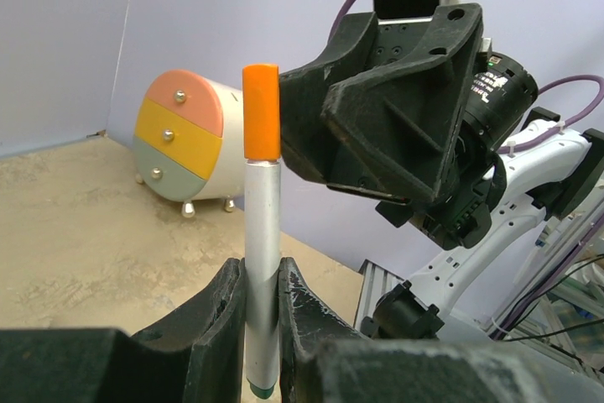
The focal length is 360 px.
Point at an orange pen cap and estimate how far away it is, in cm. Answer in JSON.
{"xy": [261, 111], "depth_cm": 11.6}
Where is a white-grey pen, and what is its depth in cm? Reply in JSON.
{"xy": [262, 218], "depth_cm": 12.3}
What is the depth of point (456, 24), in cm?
16.8
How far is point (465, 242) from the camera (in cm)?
29.5
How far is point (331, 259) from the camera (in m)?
0.801
